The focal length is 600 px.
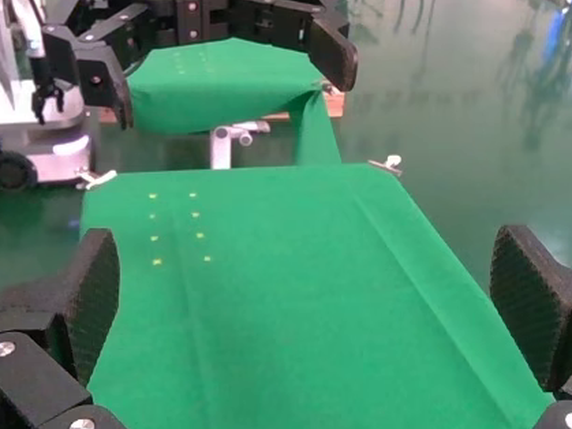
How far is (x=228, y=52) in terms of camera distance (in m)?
1.802

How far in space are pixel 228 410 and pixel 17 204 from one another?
1692 millimetres

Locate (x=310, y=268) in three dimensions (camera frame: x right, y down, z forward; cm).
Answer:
(3.7, 8.4, 93.4)

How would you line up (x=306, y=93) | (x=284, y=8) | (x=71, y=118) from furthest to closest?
(x=71, y=118)
(x=306, y=93)
(x=284, y=8)

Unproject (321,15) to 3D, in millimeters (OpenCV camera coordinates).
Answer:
(18, -102, 304)

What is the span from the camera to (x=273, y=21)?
32.0cm

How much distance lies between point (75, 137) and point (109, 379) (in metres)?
1.786

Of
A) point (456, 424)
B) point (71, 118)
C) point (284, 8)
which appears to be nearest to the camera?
point (284, 8)

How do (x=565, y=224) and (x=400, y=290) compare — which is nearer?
(x=400, y=290)

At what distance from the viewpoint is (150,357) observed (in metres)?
0.758

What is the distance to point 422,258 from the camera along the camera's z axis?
37.71 inches

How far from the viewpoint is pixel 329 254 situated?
0.963 metres

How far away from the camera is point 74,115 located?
2352 millimetres

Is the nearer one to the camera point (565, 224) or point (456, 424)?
point (456, 424)

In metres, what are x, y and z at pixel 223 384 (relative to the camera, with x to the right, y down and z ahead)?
(-0.078, 0.208, 0.728)

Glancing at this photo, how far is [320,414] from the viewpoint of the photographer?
699 mm

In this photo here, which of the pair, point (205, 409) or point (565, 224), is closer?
point (205, 409)

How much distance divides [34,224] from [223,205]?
1.196 m

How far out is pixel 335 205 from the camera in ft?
3.568

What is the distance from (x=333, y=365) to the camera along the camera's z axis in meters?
0.767

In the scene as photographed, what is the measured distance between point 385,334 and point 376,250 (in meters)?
0.188

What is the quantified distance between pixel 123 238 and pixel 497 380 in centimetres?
60.7

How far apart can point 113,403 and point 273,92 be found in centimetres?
109.9
